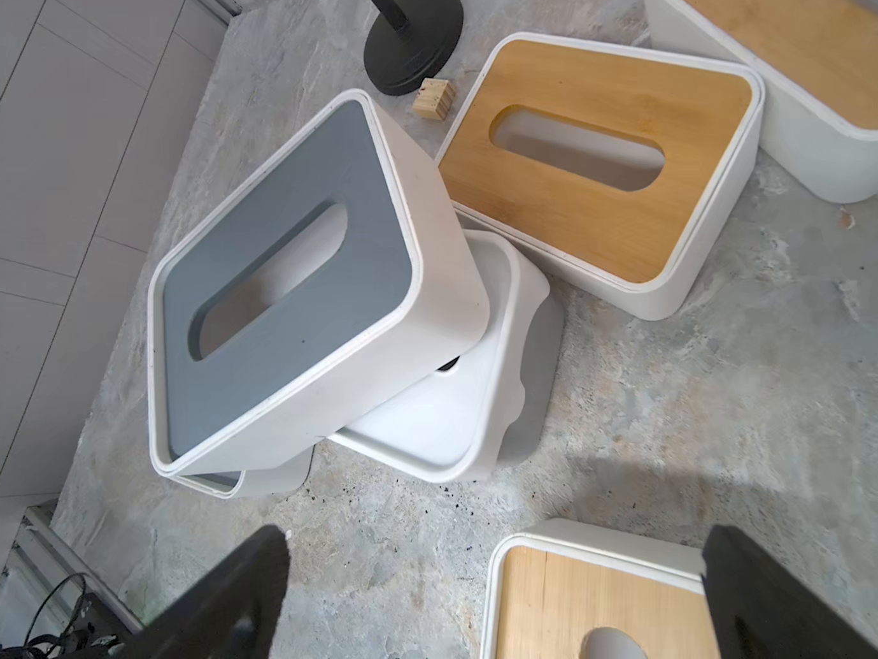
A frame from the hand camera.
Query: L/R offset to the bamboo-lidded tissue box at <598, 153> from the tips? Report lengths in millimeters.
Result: Close to 62 mm right.
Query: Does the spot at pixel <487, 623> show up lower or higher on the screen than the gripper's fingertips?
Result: The spot at pixel <487, 623> is lower in the shot.
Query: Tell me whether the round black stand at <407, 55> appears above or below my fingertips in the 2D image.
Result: In the 2D image, the round black stand at <407, 55> is above the fingertips.
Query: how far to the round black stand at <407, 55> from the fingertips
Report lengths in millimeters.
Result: Estimated at 441 mm.
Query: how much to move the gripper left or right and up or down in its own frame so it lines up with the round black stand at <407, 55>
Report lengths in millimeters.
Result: Move 93 mm left and 101 mm up.
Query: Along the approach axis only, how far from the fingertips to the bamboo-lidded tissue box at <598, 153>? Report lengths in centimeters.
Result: I'd say 22 cm.
